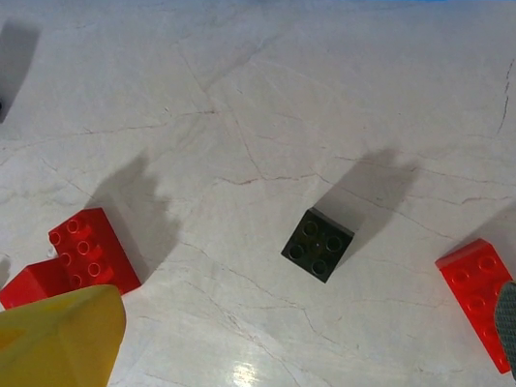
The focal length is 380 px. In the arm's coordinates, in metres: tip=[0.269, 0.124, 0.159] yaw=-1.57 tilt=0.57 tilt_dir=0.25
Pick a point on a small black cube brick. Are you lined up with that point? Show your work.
Small black cube brick: pixel (318, 242)
Spot straight below the gripper: (343, 240)
Offset right in the image ≈ -0.014 m
Offset up in the image ≈ -0.001 m
Image right, in the arm's axes = (cos(yaw), sin(yaw)) = (cos(-1.57), sin(-1.57)) = (0.001, -1.000)
Image up, in the arm's axes = (-sin(yaw), cos(yaw)) = (1.000, 0.001)
Move = offset right * image right + offset up * image up = -0.014 * (0.001, -1.000) + (-0.001) * (1.000, 0.001) = (-0.001, 0.014) m
Goal = tip + move = (0.269, 0.124) + (-0.001, 0.014) = (0.268, 0.138) m
Distance to move = sqrt((-0.001)^2 + 0.014^2) = 0.014 m
Lined up (within 0.02 m)? 0.014 < 0.02, so yes
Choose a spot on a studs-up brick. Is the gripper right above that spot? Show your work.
Studs-up brick: pixel (92, 256)
Spot straight below the gripper: (343, 240)
Offset right in the image ≈ -0.166 m
Offset up in the image ≈ -0.013 m
Image right, in the arm's axes = (cos(yaw), sin(yaw)) = (cos(-1.57), sin(-1.57)) = (0.001, -1.000)
Image up, in the arm's axes = (-sin(yaw), cos(yaw)) = (1.000, 0.001)
Move = offset right * image right + offset up * image up = -0.166 * (0.001, -1.000) + (-0.013) * (1.000, 0.001) = (-0.013, 0.166) m
Goal = tip + move = (0.269, 0.124) + (-0.013, 0.166) = (0.256, 0.290) m
Distance to move = sqrt((-0.013)^2 + 0.166^2) = 0.167 m
Lined up (within 0.02 m)? 0.167 >= 0.02, so no
